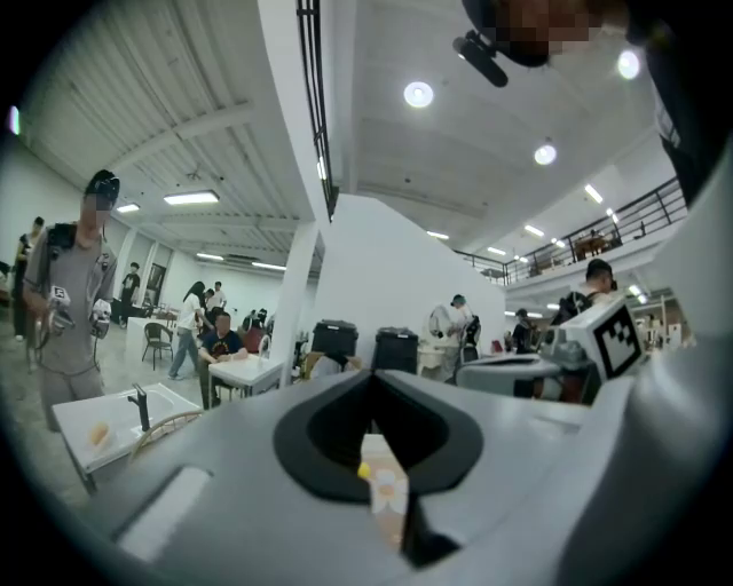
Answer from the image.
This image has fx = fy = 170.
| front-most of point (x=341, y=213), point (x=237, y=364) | point (x=237, y=364) |
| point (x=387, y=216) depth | 3.4 m |
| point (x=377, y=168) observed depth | 5.0 m |
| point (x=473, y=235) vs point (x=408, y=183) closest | point (x=408, y=183) |
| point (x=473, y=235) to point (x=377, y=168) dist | 5.4 m |
